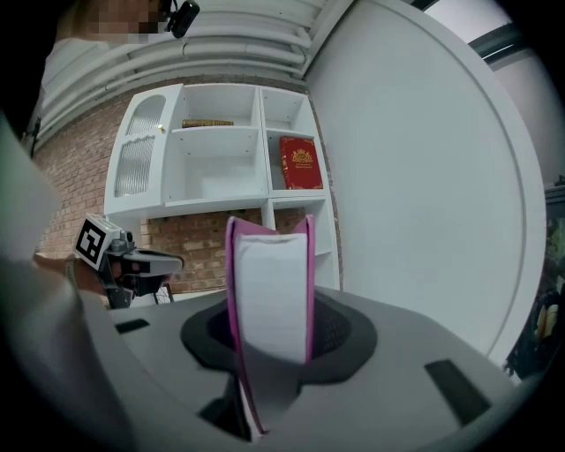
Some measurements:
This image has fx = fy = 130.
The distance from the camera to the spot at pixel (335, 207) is one thousand three millimetres.
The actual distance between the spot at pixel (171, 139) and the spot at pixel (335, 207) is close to one thousand eighty-seven millimetres.
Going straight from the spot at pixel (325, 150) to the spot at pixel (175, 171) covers one thousand fifty-seven millimetres.
